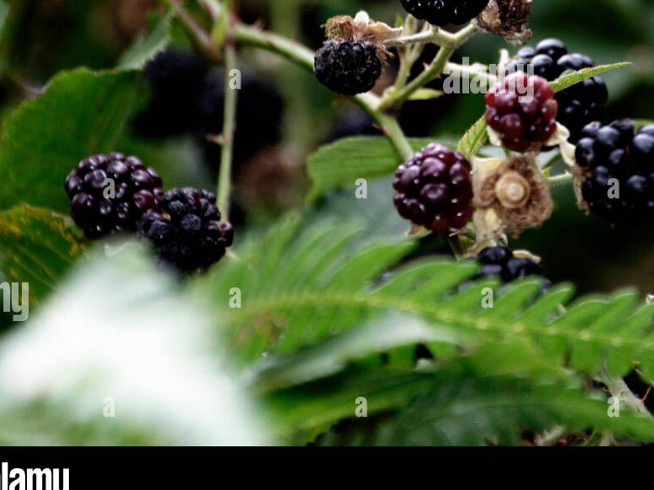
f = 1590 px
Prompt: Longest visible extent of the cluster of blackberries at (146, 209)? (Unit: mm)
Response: It's 28 millimetres long.

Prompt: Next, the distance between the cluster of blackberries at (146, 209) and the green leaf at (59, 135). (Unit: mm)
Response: ~37 millimetres

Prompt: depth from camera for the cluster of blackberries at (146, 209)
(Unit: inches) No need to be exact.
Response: I'd estimate 10 inches.

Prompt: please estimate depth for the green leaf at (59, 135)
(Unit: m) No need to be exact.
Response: Approximately 0.28 metres.

